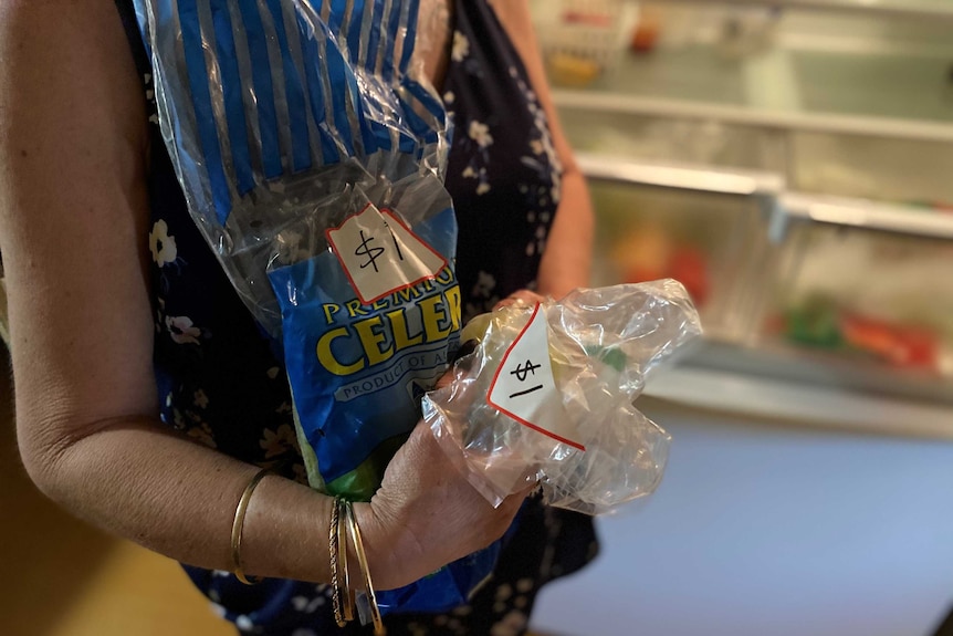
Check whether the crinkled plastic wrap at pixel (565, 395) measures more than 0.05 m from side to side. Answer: yes
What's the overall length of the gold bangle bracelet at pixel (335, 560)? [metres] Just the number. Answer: 0.070
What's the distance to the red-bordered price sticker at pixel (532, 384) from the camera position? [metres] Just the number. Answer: 0.535
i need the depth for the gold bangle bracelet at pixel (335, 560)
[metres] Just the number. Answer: 0.551
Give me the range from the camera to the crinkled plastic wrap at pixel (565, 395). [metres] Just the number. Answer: 0.548
